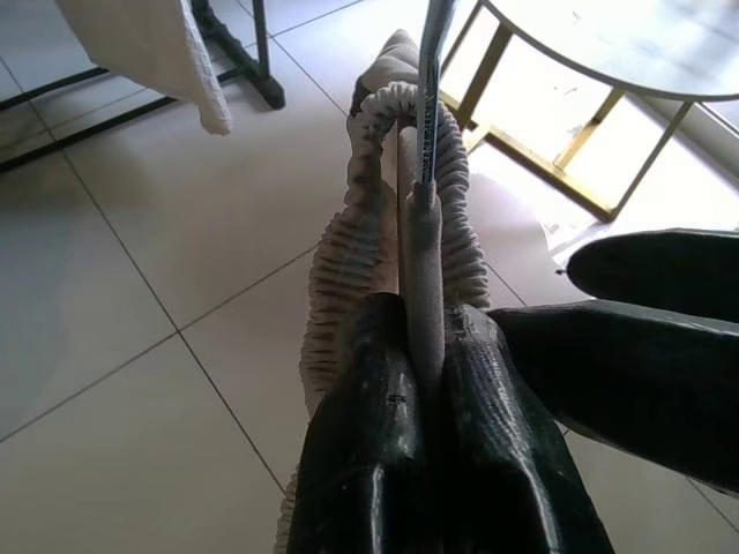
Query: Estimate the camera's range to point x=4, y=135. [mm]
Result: 1011 millimetres
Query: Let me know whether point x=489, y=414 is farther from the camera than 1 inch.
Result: Yes
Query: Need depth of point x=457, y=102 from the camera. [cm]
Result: 117.7 centimetres
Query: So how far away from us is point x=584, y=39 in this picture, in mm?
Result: 652 millimetres
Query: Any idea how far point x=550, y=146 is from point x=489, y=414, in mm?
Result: 1274 millimetres
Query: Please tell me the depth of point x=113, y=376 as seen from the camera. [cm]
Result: 84.2 centimetres
